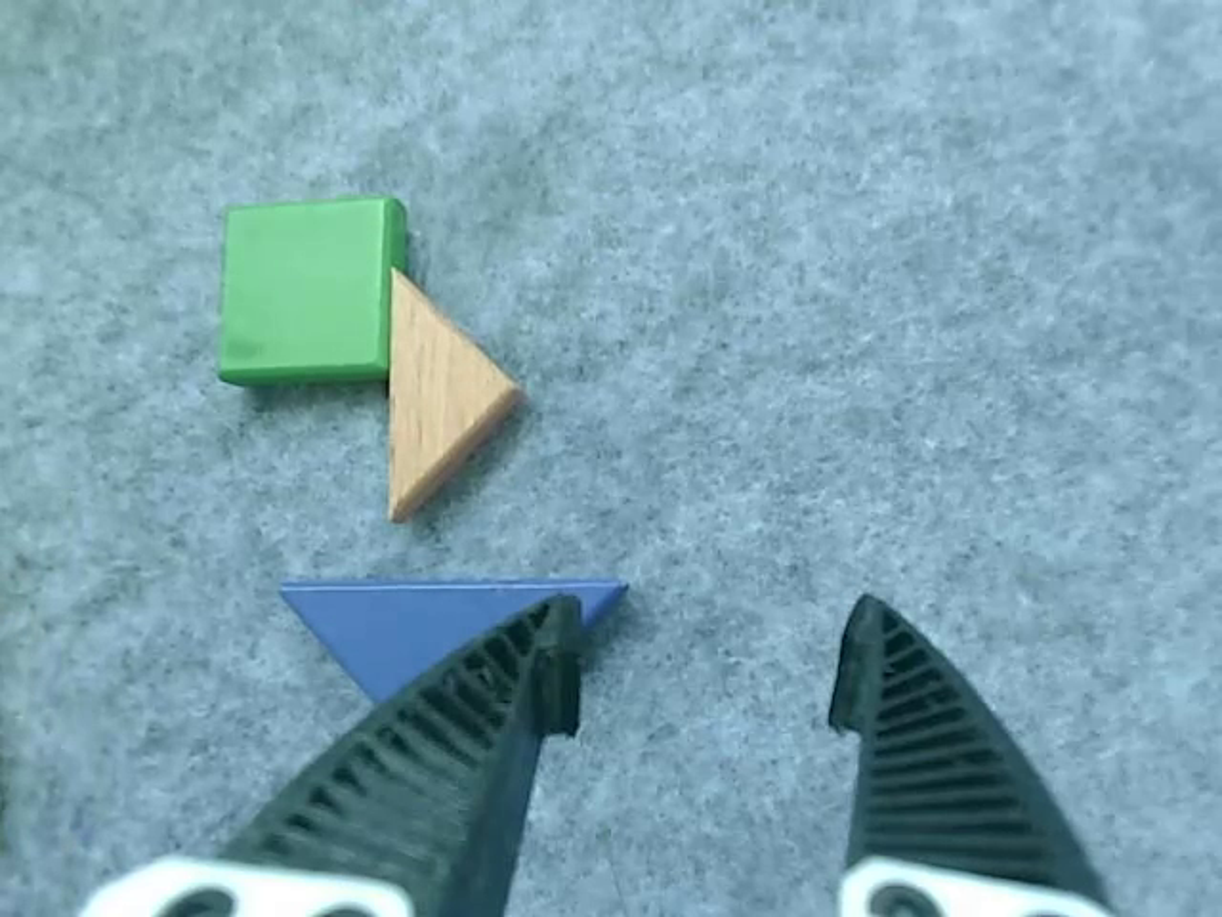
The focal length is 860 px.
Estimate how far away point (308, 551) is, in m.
0.171
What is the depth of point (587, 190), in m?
0.171
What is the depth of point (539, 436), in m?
0.167
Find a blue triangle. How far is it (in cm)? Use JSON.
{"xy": [430, 619], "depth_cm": 15.6}
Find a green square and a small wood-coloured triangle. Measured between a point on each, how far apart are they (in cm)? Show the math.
Green square: pixel (308, 287), depth ≈ 16.7 cm
Small wood-coloured triangle: pixel (442, 392), depth ≈ 16.1 cm
Offset across the image ≈ 3.4 cm
Depth offset = 16.7 − 16.1 = 0.6 cm
Straight-line distance = √(offset across the image² + depth offset²) = √(3.4² + 0.6²) = 3.5 cm
